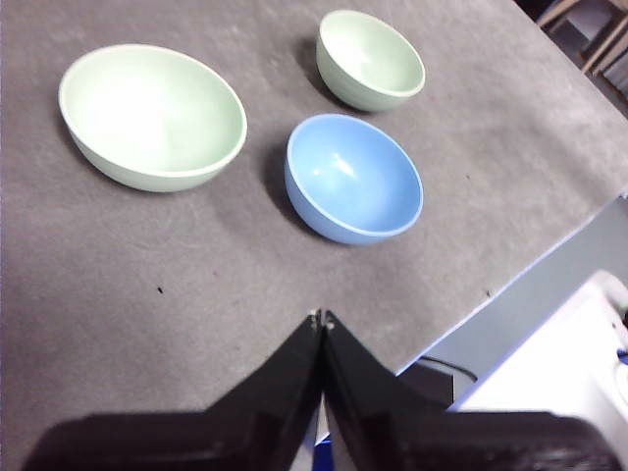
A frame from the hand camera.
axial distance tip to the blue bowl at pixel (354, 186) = 13.1 inches
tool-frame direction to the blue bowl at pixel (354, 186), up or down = down
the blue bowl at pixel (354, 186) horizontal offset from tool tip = 1.4 inches to the right
